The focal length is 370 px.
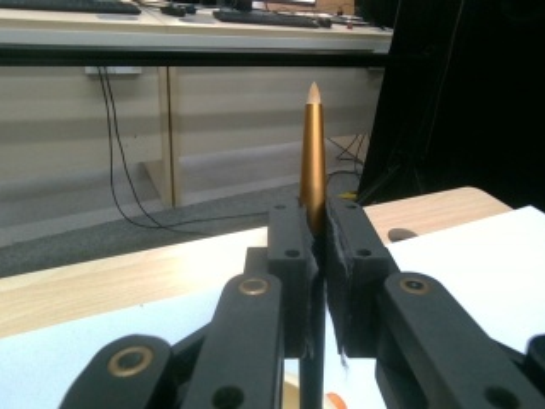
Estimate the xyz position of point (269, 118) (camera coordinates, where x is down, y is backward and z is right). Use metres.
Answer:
(-0.374, -1.612, -0.010)

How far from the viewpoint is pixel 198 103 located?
1.417 metres

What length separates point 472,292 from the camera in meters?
0.403

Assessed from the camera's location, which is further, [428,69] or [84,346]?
[428,69]

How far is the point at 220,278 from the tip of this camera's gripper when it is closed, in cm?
30.7

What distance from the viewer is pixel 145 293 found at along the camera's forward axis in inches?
14.81

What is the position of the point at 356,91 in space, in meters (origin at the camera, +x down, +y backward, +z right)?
(-0.546, -1.773, 0.407)

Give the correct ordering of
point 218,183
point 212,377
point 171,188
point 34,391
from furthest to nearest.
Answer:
1. point 218,183
2. point 171,188
3. point 34,391
4. point 212,377

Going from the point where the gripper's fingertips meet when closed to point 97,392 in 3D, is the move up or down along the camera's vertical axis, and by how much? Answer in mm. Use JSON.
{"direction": "down", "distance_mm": 18}

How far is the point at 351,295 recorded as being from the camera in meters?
0.078

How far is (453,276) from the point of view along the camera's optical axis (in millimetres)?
421

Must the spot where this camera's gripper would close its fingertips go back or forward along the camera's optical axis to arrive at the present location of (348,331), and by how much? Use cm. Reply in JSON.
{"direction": "back", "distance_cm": 3.3}

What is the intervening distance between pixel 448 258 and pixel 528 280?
93mm

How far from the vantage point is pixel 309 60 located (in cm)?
109.6

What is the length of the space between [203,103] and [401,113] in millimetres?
756

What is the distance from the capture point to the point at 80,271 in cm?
39.2

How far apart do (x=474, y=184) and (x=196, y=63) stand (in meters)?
1.024

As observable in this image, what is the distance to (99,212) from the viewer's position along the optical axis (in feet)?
4.989

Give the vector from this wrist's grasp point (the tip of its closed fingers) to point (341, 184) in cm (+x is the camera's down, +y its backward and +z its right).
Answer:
(-11.4, -189.9, 36.5)

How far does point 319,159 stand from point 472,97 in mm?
1367

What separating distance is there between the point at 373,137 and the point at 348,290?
4.697ft

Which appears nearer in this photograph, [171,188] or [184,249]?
[184,249]

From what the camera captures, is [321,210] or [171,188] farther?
[171,188]

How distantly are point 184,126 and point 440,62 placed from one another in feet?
3.208

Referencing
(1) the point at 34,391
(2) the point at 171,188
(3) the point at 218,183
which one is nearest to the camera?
(1) the point at 34,391

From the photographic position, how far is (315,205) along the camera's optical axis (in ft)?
0.374

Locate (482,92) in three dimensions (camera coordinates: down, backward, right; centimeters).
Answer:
(-37.3, -121.9, 70.4)
